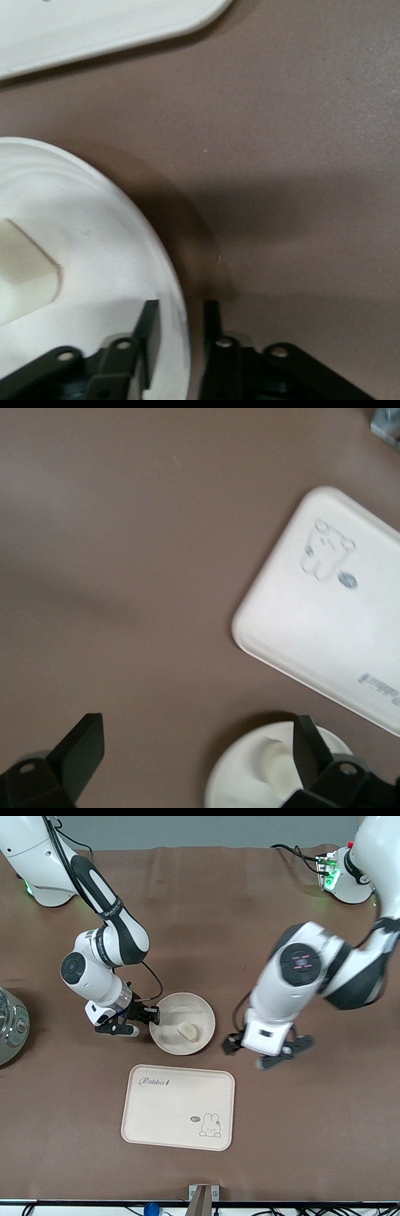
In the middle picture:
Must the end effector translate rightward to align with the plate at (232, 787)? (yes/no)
yes
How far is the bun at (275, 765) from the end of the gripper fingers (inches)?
It's 10.0 in.
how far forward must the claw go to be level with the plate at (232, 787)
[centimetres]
Approx. 21.5 cm.
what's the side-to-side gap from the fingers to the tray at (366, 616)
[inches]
Best guess: 7.6 in right.
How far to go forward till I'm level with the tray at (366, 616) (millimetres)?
238 mm.
